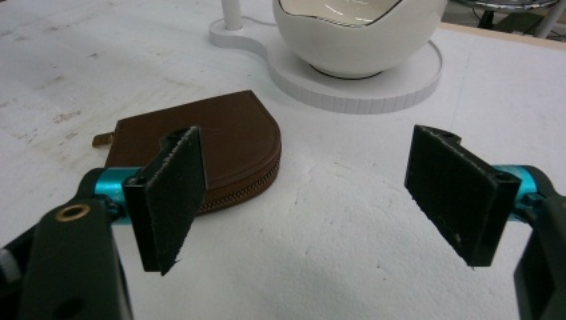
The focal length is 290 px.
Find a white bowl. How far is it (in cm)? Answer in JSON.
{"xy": [354, 36], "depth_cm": 19.6}
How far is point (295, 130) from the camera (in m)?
0.226
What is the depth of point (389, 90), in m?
0.237
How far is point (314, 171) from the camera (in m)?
0.196
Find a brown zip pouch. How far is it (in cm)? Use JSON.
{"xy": [240, 135], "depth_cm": 18.1}
